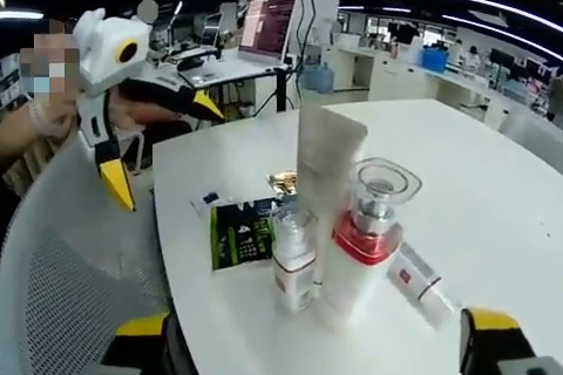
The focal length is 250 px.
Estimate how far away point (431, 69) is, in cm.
229.2
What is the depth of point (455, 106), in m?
2.930
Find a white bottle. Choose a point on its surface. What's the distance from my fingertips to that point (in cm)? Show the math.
Where the fingertips would meet: pixel (339, 307), depth ~ 12.8 cm
White bottle: pixel (293, 252), depth ~ 16.9 cm
Ahead = object depth - fingertip depth = 16.9 - 12.8 = 4.1 cm
Right of the fingertips ~ -2.9 cm
Down from the fingertips ~ -2.3 cm
Straight-line distance = sqrt(ahead**2 + right**2 + down**2) = sqrt(4.1**2 + (-2.9)**2 + (-2.3)**2) = 5.5 cm
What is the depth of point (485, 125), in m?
0.823
